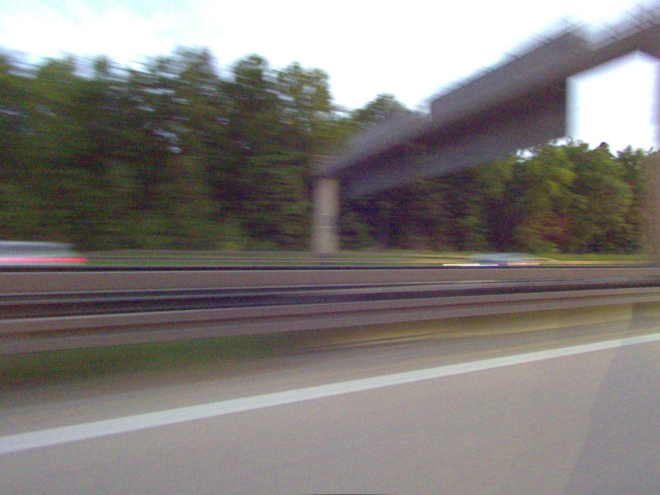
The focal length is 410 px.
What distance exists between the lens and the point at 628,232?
6868cm

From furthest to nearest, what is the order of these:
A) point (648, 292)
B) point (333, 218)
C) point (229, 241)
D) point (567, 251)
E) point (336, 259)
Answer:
point (567, 251)
point (229, 241)
point (336, 259)
point (333, 218)
point (648, 292)

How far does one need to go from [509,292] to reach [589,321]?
2.33m

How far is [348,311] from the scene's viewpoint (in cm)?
542

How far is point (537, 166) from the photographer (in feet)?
189

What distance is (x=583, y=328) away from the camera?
25.4 ft

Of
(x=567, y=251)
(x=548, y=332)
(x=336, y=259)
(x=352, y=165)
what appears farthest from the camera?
(x=567, y=251)

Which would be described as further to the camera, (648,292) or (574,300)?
(648,292)

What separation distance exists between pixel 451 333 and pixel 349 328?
194cm

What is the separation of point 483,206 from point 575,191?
15.0 m

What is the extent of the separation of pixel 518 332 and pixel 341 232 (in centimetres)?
3967

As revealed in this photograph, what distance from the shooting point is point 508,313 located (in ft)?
23.9

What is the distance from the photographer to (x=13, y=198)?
111 ft

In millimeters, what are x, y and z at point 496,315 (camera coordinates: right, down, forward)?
(3037, 1191, 7234)

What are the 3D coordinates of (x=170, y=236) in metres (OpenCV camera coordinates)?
(-13.55, -0.90, 35.45)

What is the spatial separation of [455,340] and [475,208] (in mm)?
62045

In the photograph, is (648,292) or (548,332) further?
(648,292)

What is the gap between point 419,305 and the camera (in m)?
5.90

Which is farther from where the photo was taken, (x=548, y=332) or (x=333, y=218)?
(x=333, y=218)

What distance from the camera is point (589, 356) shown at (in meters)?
5.69

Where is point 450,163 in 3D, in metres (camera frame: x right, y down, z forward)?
(6.16, -4.12, 20.39)

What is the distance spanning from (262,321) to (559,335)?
17.9 feet

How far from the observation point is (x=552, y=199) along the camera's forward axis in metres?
63.0
